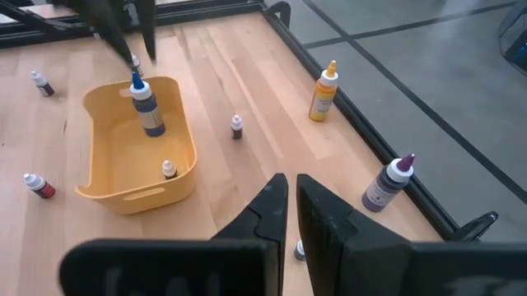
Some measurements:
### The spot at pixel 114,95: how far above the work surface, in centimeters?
6.4 cm

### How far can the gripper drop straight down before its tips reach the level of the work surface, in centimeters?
26.0 cm

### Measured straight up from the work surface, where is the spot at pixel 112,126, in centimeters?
1.6 cm

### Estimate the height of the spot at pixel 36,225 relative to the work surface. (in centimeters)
0.0 cm

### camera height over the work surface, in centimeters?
35.7 cm

